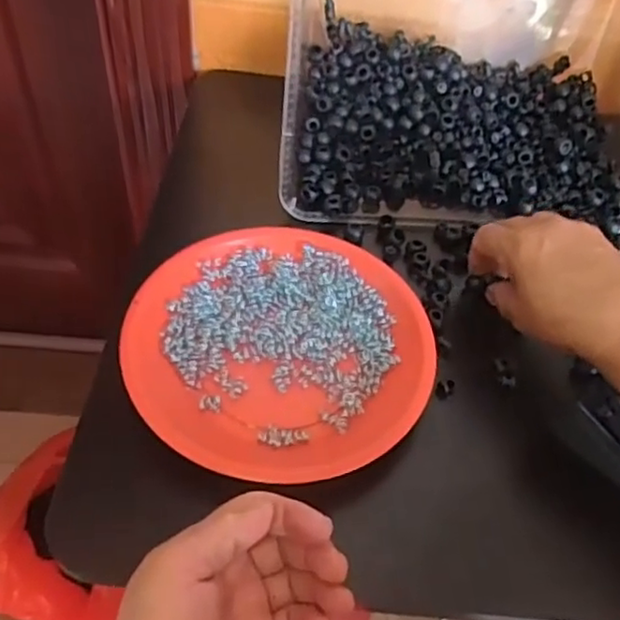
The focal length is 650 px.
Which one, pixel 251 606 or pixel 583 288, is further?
pixel 583 288

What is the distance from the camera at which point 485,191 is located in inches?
21.43

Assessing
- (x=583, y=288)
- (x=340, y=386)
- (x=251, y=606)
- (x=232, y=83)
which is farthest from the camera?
(x=232, y=83)

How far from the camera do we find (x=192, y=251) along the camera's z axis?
46.3cm

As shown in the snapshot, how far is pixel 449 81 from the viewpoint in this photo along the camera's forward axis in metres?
0.57

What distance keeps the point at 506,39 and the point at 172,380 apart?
0.42 metres

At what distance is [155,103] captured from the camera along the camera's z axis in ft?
2.24

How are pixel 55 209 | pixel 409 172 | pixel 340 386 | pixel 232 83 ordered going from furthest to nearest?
pixel 55 209, pixel 232 83, pixel 409 172, pixel 340 386

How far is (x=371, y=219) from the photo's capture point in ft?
1.75

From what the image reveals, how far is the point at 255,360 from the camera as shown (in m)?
0.43

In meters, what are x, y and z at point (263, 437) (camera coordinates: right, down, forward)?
(-0.028, 0.078, 0.396)

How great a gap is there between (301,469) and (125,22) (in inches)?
18.31

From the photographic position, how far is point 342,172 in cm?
54.0

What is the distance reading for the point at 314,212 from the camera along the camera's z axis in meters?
0.52

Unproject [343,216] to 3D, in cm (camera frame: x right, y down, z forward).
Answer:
(2.7, -7.5, 52.7)

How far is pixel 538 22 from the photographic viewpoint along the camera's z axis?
1.888 feet

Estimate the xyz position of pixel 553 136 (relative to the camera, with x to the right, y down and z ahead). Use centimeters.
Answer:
(21.0, -14.9, 55.9)

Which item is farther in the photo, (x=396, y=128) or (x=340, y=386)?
(x=396, y=128)

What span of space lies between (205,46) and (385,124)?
206 mm

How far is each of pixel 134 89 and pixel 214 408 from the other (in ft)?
1.34

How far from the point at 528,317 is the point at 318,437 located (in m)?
0.15

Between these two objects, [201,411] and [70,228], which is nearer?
[201,411]

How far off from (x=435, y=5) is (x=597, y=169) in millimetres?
204
